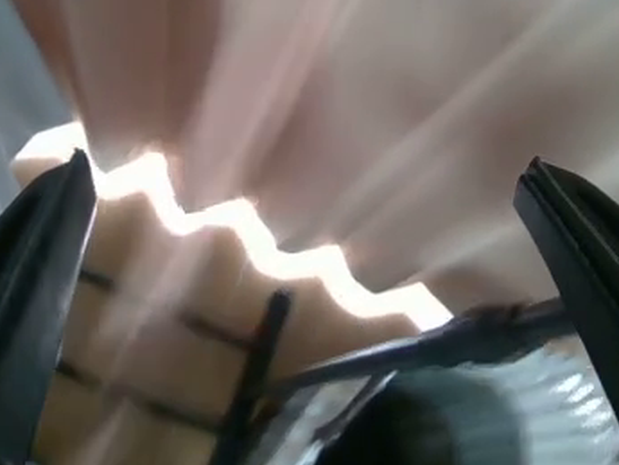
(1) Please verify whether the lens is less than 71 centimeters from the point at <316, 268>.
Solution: no
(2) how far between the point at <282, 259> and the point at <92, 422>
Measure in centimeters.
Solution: Best guess: 42.8 centimeters.
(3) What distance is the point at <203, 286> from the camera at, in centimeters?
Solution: 104.1 centimeters.
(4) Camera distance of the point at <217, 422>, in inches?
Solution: About 39.6 inches from the camera.
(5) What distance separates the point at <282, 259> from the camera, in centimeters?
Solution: 108.9 centimeters or so.
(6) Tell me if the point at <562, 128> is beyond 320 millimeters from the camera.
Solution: yes
